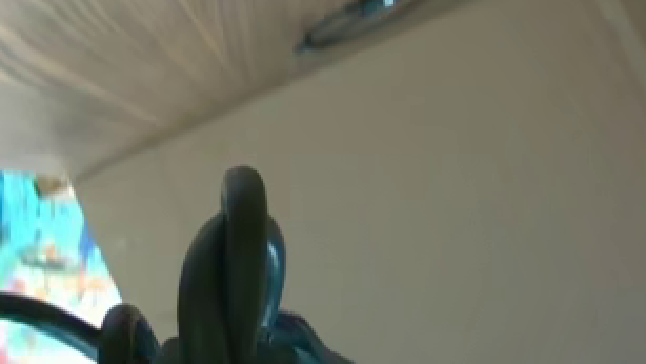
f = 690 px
### What's the camera's distance to the point at (518, 346)? Reply in plain English.
About 93.8 cm from the camera.

### Which of the point at (59, 70) and the point at (632, 331) is the camera farther from? Reply in plain English.
The point at (632, 331) is farther.

### Compute the depth of the point at (636, 74) in camera coordinates. Reply in plain English.
Somewhere near 95.3 cm.

### Taking depth into account, what's the distance between the point at (430, 190) and the point at (295, 209)? Reply in plain English.
Straight line: 18.1 cm.

### Looking at this photo, what's the depth of the point at (430, 190)? Reply in plain English.
94.6 cm from the camera.

